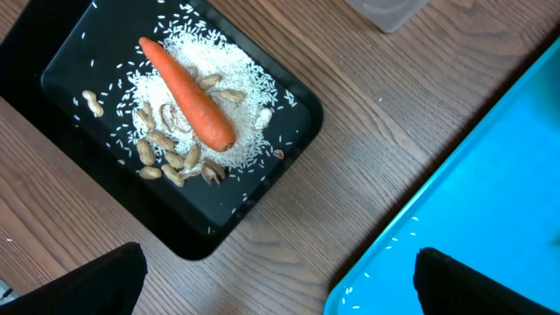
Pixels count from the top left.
Prompt: Please tell me the depth of the spot at pixel (185, 294) as seen from the camera. Report lengths in cm. Round it. Just the number.
Response: 30

Prompt: Does the spot at pixel (460, 267) or the spot at pixel (373, 70) sit farther from the camera?
Response: spot at pixel (373, 70)

Prompt: How much distance separates the camera from the spot at pixel (230, 279)? Report lengths in cm. Round it. Just the number.
Response: 29

Prompt: Has the spot at pixel (384, 175) got more than 55 cm of space between it and the camera?
Response: No

Prompt: Quick check: how far is the spot at pixel (265, 116) from the spot at pixel (384, 175)? Report lengths in cm. Round it. Just the number.
Response: 12

Prompt: Estimate depth: the spot at pixel (265, 116). Report lengths in cm. Round it. Just the number.
Response: 27

